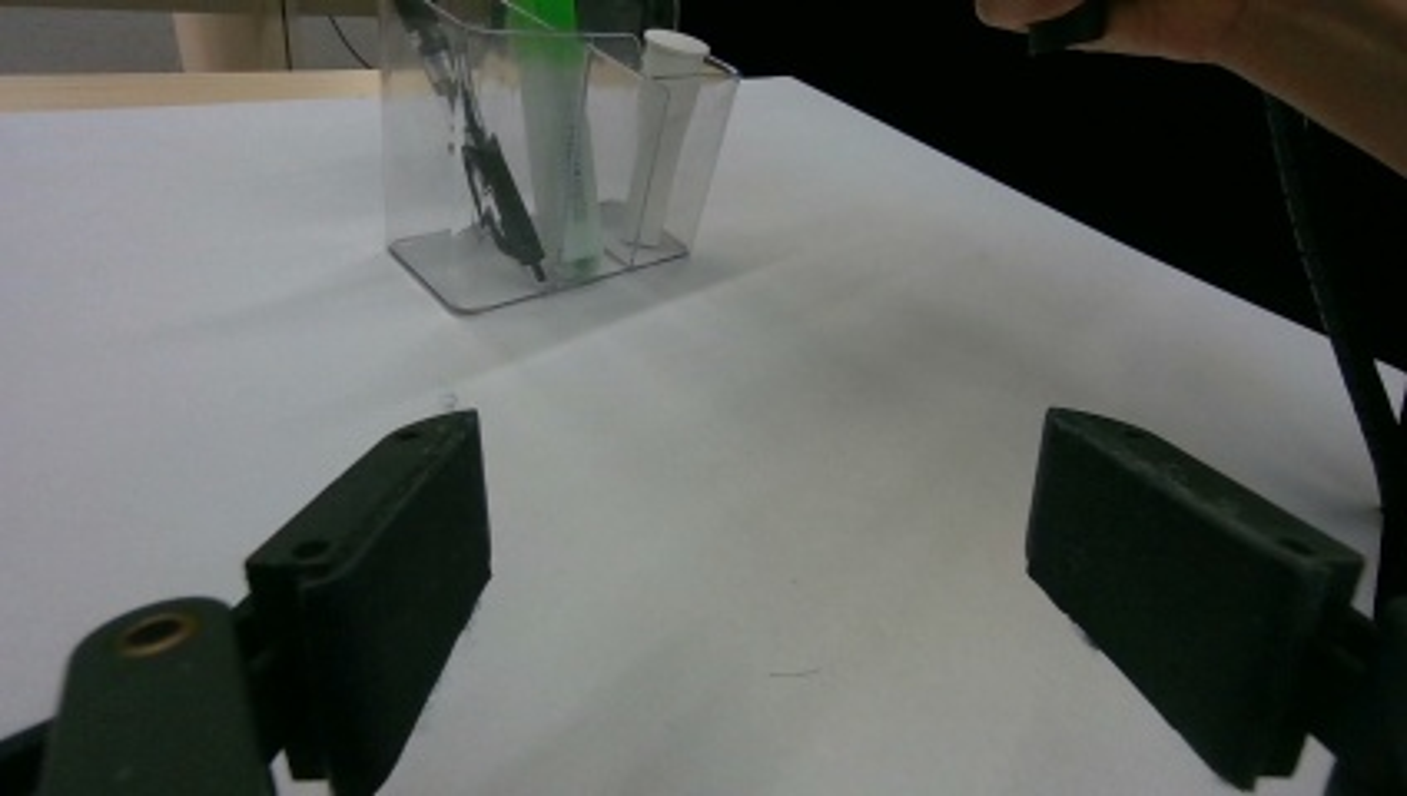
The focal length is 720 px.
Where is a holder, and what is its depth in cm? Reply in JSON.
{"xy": [555, 124], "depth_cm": 24.1}
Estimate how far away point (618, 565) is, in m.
0.20
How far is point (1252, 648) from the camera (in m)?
0.07
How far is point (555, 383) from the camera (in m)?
0.25
